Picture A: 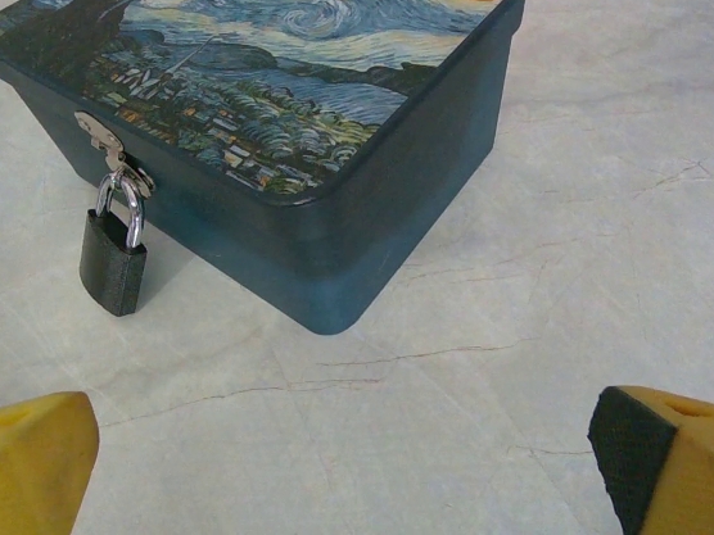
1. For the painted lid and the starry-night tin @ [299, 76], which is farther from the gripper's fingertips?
the painted lid
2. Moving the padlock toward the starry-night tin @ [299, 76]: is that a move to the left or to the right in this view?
right
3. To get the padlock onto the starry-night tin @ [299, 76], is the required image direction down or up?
up
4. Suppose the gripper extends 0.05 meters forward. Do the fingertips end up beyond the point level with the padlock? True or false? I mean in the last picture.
false
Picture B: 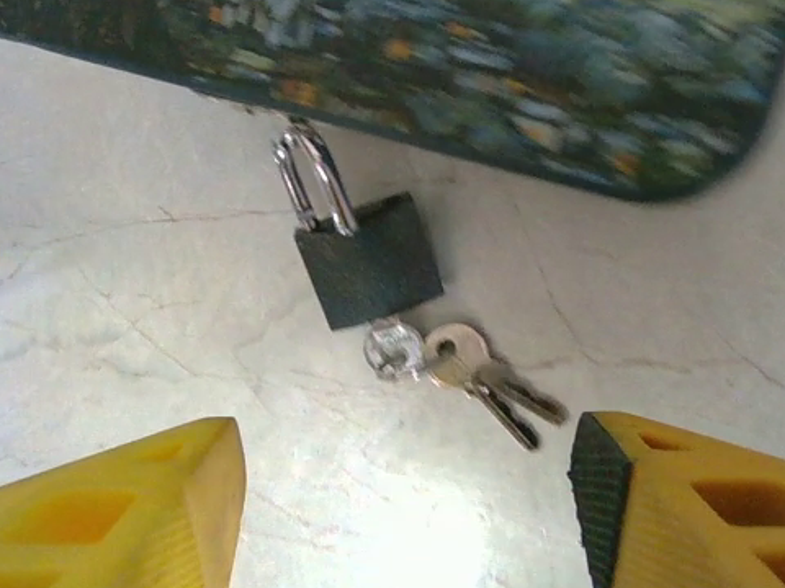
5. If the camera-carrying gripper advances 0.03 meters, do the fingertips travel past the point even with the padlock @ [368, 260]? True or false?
false
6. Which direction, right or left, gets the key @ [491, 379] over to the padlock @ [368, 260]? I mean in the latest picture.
left
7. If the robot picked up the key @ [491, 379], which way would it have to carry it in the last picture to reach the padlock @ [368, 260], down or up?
up
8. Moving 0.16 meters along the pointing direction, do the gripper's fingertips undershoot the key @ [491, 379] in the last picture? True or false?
false
